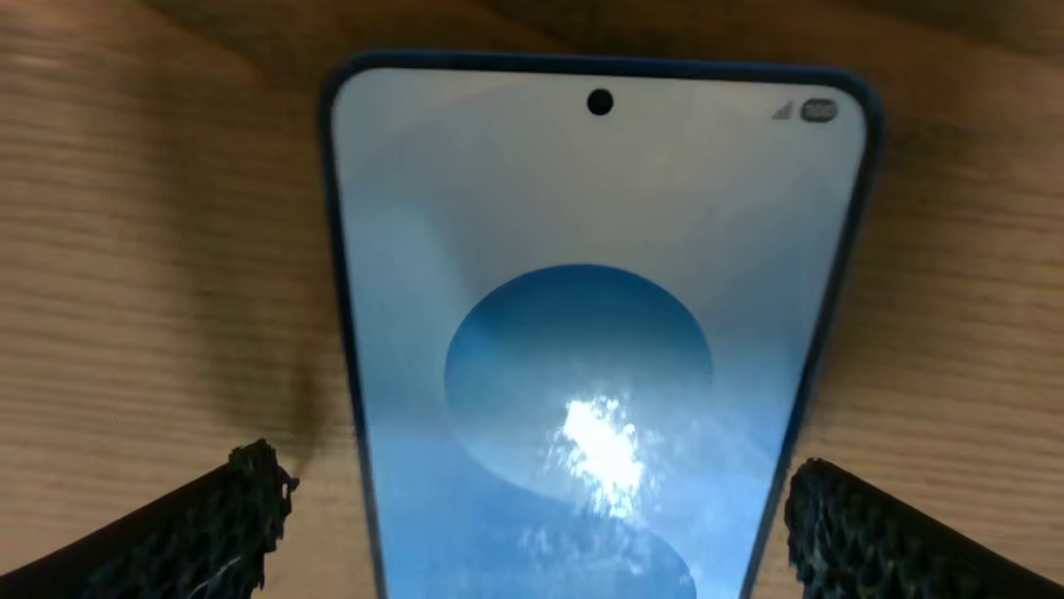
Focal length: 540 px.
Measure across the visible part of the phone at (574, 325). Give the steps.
True span ≈ 7.6 cm
Edges: (343, 325), (830, 325)
Span in pixels = 830 - 343 = 487 px
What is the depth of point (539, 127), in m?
0.072
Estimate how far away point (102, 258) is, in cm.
8.7
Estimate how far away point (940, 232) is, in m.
0.085
